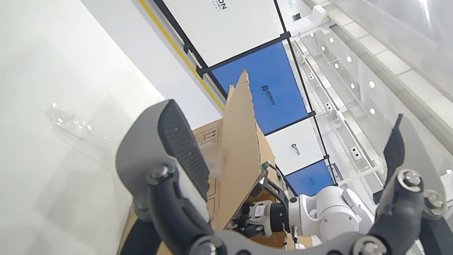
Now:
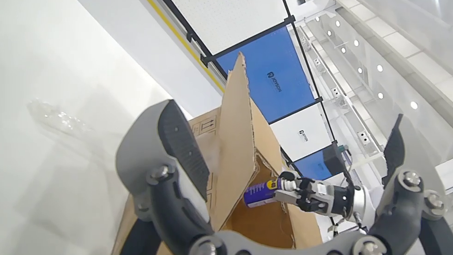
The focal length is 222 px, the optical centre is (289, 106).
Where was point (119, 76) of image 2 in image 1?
[127, 87]
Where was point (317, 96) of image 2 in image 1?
[310, 110]
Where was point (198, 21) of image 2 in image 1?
[196, 33]
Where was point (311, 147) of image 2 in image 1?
[303, 161]
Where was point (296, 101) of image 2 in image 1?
[289, 115]
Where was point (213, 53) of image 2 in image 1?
[209, 65]
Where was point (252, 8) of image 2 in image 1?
[250, 23]
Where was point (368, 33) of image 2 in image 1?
[360, 50]
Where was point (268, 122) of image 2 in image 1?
[264, 134]
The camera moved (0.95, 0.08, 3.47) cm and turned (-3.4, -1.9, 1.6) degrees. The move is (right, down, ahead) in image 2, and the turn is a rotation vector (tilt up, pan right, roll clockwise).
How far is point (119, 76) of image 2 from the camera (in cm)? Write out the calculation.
Match in image 1: (127, 87)
Lens distortion: too large to triangulate
Depth by eye ~ 41.8 cm
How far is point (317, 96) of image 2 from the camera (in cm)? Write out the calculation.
Match in image 1: (310, 110)
Lens distortion: small
Corrected for the turn = (310, 110) rotated by (3.4, 1.9, -1.6) degrees = (317, 96)
Shift in x = 317 - 317 = 0 px, too small to triangulate
Depth by eye ~ 352.9 cm
